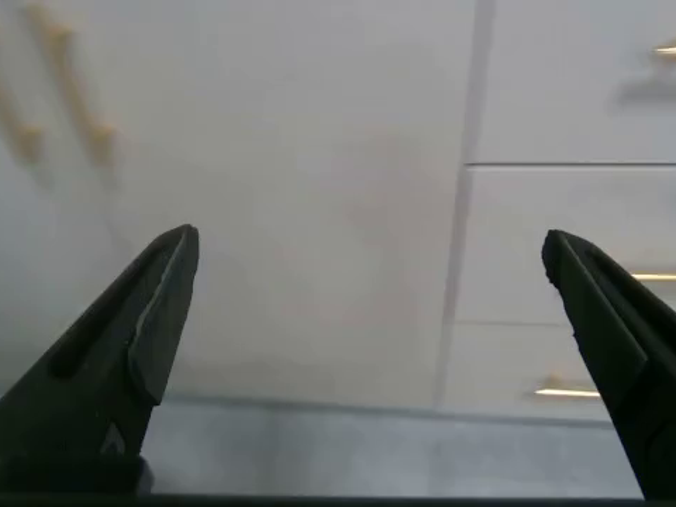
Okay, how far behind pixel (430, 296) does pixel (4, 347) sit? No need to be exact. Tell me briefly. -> It's 12 centimetres deeper.
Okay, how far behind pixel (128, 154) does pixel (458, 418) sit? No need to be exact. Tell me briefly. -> It's 29 centimetres deeper.
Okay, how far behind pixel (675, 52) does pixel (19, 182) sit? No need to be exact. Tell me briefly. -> It's 12 centimetres deeper.
